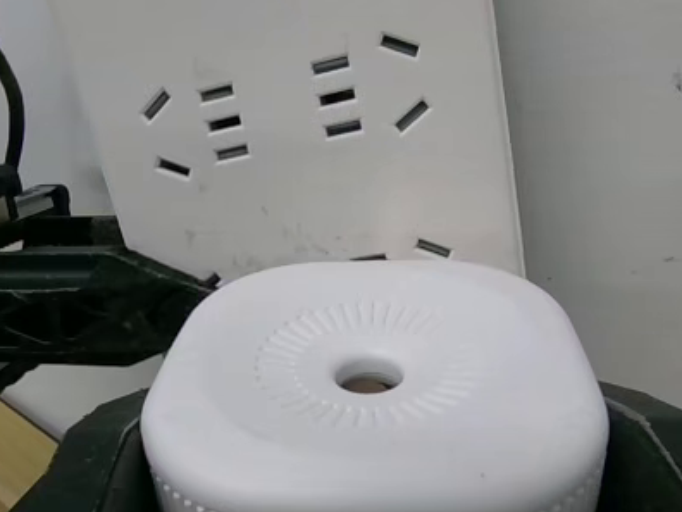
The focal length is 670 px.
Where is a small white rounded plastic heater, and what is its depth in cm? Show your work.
Position in the image: (374, 437)
Endpoints: (161, 496), (595, 496)
Size in the image = 595 - 161 = 434 px
Physical size ~ 4.8 cm
Distance from the camera = focal length * physical size / size in the image = 670 * 4.8 / 434 = 7.4 cm
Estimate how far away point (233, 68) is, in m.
0.133
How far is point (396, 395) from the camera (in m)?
0.081
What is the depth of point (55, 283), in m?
0.152
